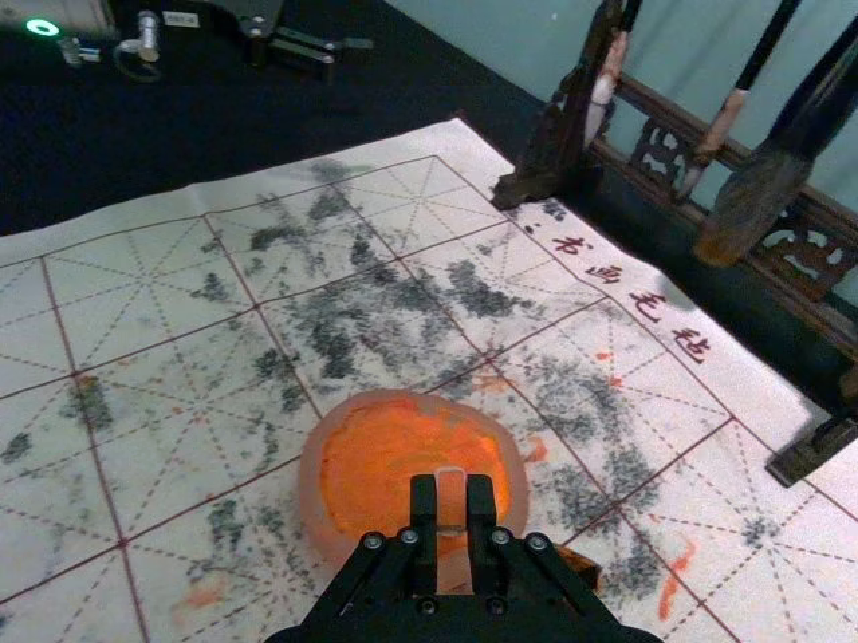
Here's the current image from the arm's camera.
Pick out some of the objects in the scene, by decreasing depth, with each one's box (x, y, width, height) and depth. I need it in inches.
calligraphy brush: [583, 0, 59, 147], 13.0 in
white calligraphy felt mat: [0, 121, 858, 522], 11.0 in
calligraphy brush: [673, 0, 127, 202], 10.8 in
dark wooden brush rack: [493, 55, 365, 431], 10.4 in
calligraphy brush: [694, 17, 164, 248], 9.5 in
orange paint dish: [299, 391, 228, 200], 9.3 in

